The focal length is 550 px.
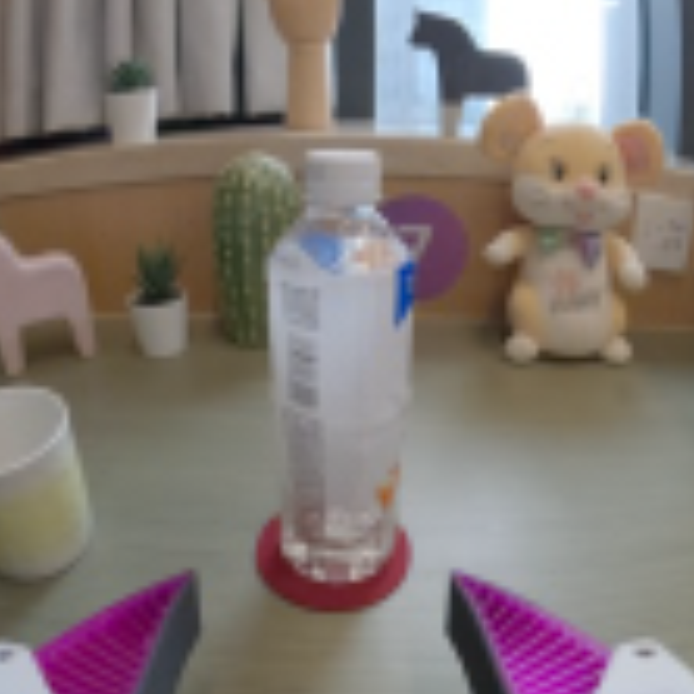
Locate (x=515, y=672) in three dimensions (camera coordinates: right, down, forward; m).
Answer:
(0.037, 0.068, 0.097)

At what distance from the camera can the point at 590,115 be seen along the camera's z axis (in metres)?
1.11

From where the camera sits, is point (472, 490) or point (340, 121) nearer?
point (472, 490)

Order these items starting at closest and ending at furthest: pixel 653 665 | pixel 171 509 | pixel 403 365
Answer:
pixel 653 665
pixel 403 365
pixel 171 509

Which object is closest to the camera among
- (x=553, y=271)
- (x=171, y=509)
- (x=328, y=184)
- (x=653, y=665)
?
(x=653, y=665)

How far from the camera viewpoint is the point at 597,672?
8.8 centimetres

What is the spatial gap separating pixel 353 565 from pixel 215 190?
0.36 metres

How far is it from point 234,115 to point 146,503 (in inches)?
26.85

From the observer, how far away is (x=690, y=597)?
10.07 inches

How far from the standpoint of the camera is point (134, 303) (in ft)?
1.68

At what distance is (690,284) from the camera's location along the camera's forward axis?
0.59 metres

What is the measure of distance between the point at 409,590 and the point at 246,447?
6.74 inches

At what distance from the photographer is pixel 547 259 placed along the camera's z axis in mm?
499

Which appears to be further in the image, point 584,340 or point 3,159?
point 3,159

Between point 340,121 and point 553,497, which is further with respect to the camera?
point 340,121

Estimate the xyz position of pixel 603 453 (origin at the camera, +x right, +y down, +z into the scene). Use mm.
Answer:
(203, 81, 392)

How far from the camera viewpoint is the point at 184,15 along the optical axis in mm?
701

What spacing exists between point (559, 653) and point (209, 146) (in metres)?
0.55

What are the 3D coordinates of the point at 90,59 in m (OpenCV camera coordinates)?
(-0.389, -0.453, 0.696)

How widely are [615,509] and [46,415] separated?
1.235 feet

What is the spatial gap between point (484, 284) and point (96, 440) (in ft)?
1.41

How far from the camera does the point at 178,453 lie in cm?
38.5

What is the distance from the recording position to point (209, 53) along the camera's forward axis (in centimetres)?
72.5
